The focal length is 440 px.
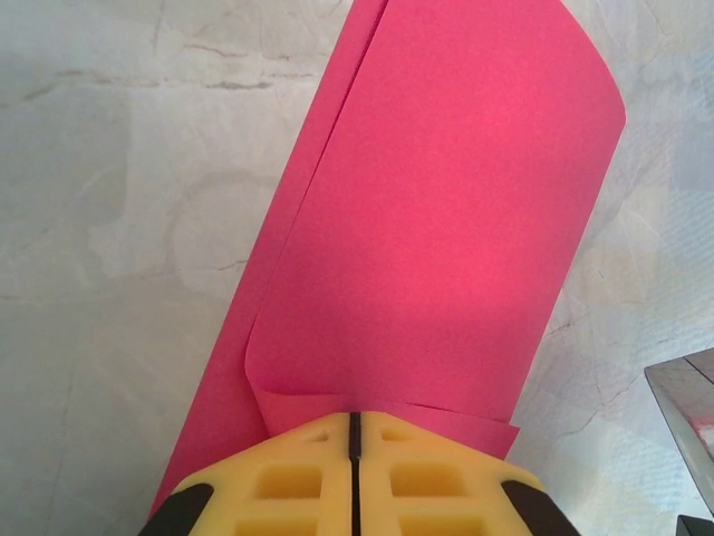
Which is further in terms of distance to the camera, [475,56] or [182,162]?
[475,56]

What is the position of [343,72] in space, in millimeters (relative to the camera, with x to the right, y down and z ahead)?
(-1, -34, 76)

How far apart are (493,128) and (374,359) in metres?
0.06

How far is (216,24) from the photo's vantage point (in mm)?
62

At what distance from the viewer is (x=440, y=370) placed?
107 mm

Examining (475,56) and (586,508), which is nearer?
(475,56)

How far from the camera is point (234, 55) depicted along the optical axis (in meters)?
0.06

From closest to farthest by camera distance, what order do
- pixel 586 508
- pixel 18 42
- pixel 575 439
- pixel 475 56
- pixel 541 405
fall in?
pixel 18 42 → pixel 475 56 → pixel 541 405 → pixel 575 439 → pixel 586 508

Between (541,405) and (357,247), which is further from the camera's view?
(541,405)

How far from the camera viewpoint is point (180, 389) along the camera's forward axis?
7.0 centimetres

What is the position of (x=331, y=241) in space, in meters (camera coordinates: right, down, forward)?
(-0.003, -0.005, 0.081)

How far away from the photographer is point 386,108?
0.08 meters

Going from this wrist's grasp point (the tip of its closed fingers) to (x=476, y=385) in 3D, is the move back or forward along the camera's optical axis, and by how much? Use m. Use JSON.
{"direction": "forward", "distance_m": 0.025}

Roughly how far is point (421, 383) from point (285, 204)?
0.183ft

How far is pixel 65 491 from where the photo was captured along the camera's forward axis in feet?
0.21

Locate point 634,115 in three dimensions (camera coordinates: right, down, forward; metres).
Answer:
(0.093, -0.050, 0.142)

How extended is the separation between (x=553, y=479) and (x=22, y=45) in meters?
0.19

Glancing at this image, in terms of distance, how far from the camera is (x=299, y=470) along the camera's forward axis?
6.9 cm

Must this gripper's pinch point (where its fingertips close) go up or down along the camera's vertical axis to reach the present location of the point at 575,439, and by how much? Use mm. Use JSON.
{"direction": "down", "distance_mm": 30}

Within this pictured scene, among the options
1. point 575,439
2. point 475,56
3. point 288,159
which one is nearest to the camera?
point 288,159

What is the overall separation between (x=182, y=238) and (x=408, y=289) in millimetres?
49

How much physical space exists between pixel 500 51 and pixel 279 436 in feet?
0.31

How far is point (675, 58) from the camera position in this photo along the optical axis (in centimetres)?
15.1

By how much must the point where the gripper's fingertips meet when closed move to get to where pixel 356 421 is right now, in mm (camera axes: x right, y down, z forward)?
(0, -7, -11)

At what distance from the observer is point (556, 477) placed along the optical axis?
0.539 feet

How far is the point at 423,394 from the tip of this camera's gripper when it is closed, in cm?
2.2

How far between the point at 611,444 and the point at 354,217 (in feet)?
0.60
